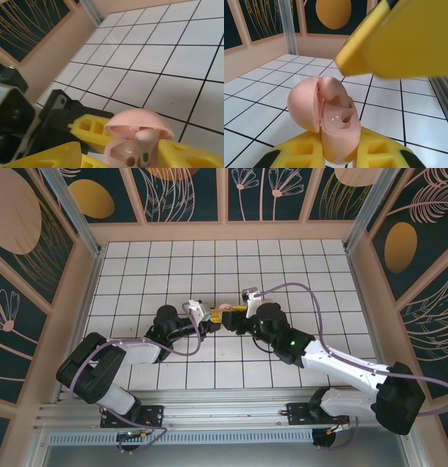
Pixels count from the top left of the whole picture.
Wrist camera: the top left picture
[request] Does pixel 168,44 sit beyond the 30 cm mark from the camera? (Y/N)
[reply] Y
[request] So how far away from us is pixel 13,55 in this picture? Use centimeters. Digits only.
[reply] 61.2
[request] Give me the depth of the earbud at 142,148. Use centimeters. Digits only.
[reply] 10.4
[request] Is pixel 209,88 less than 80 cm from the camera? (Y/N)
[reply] Y
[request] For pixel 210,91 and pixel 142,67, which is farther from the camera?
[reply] pixel 142,67
